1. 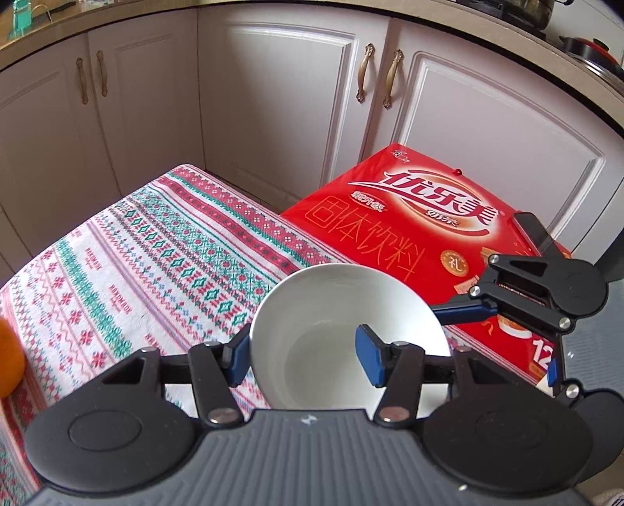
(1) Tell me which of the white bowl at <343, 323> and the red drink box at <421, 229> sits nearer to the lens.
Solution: Closer: the white bowl
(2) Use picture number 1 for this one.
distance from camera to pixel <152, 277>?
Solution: Approximately 9.7 in.
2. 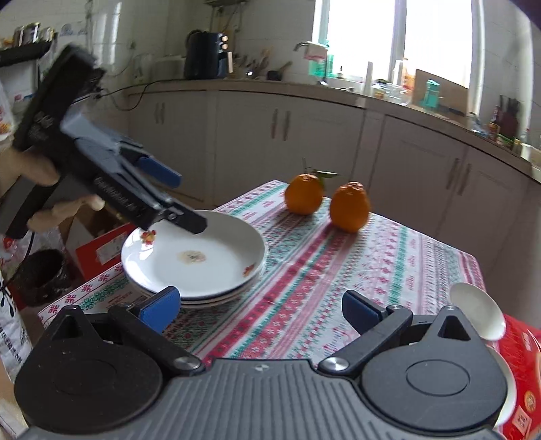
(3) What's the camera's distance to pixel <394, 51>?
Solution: 42.8 in.
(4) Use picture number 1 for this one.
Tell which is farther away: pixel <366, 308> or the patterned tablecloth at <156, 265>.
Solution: The patterned tablecloth at <156, 265> is the more distant one.
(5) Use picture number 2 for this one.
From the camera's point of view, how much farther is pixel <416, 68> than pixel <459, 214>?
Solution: Pixel <416, 68> sits 5.9 in further back.
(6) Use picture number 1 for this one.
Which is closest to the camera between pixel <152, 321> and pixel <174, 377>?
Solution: Going with pixel <174, 377>.
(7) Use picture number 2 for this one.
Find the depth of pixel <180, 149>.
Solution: Roughly 57.3 in.
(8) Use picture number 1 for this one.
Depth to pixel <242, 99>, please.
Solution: 30.6 in.
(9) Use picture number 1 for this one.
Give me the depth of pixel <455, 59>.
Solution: Pixel <455, 59> sits about 16.2 in away.
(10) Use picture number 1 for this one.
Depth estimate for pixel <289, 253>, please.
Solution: About 11.2 in from the camera.
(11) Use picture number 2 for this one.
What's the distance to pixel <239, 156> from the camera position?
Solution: Pixel <239, 156> sits about 50.4 in away.
